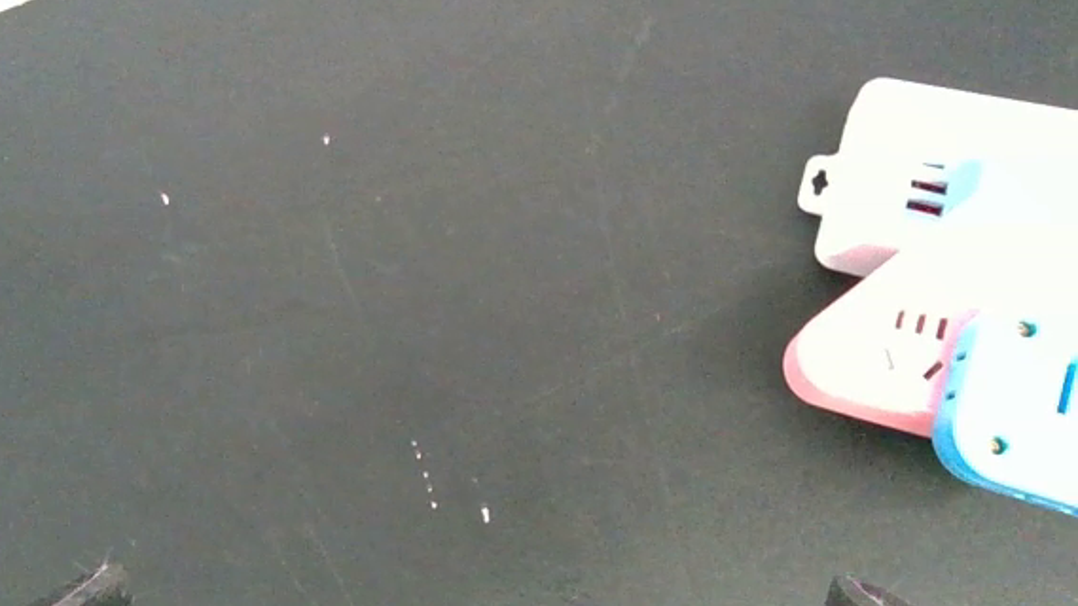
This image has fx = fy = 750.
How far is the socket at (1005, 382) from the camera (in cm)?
21.7
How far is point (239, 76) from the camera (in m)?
0.395
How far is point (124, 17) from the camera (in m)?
0.428
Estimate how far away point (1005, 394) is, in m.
0.211
